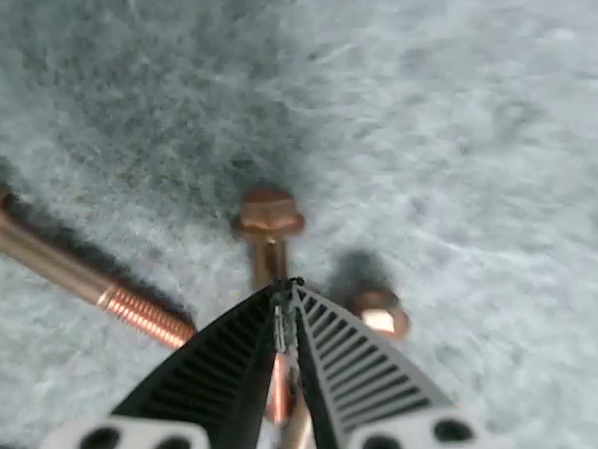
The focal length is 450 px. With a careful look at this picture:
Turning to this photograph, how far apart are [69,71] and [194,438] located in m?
0.086

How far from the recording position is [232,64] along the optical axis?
0.109m

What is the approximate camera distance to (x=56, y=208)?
11.3cm

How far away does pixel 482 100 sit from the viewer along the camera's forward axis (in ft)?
0.377

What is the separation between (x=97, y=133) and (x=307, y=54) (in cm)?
5.4

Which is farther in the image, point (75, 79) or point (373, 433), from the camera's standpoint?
point (75, 79)

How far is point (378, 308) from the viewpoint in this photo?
0.119 meters

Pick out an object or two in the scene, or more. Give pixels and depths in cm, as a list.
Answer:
- flanged bolt [268, 217]: 11.3 cm

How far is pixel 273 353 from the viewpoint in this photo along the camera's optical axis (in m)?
0.115

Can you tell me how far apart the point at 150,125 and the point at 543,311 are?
0.399ft

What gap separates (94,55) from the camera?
4.17 inches

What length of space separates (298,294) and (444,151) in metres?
0.054

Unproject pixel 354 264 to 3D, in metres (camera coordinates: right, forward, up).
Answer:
(0.015, 0.124, -0.011)

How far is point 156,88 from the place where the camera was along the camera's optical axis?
0.356 ft

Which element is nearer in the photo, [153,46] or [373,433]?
[373,433]

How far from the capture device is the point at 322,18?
0.108m

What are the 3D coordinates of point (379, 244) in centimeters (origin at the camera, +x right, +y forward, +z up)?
(2.2, 12.3, -0.6)
